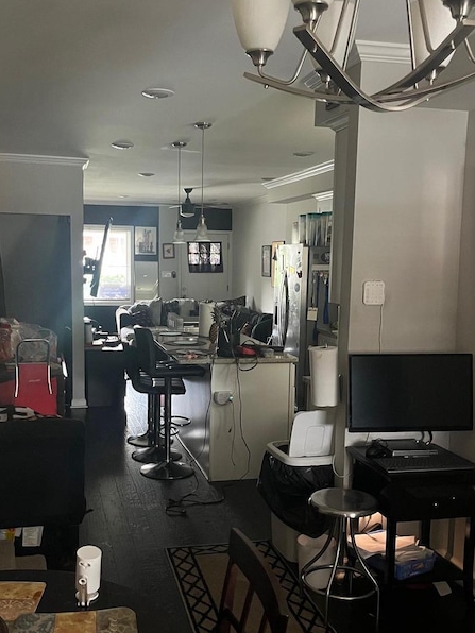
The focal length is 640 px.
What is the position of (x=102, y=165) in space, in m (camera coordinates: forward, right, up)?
(6.92, -1.45, 1.62)

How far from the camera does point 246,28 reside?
4.80ft

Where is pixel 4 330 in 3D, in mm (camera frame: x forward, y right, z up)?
(4804, -1762, -110)

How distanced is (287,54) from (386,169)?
0.70 m

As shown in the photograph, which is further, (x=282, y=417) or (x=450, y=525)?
(x=282, y=417)

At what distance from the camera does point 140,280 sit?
11.3m

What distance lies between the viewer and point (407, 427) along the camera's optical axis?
9.82ft

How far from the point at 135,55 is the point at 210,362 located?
6.86 feet

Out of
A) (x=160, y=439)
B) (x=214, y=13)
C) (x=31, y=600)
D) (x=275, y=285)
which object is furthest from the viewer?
(x=275, y=285)

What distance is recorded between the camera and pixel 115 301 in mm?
11272

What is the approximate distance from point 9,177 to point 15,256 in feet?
2.47

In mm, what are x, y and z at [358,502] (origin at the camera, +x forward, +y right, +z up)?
(2881, 541, -836)

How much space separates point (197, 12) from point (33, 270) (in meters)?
4.25

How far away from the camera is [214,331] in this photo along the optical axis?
182 inches

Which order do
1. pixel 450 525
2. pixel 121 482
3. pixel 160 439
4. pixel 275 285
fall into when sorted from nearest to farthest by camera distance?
pixel 450 525
pixel 121 482
pixel 160 439
pixel 275 285

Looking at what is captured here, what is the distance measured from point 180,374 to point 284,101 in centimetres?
194

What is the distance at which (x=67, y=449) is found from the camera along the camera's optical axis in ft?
9.68

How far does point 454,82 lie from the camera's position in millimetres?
1398

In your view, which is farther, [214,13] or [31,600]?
[214,13]

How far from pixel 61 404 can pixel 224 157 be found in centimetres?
297

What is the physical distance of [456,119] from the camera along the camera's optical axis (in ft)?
10.3

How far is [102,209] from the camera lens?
441 inches

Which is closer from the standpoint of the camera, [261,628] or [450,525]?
[261,628]
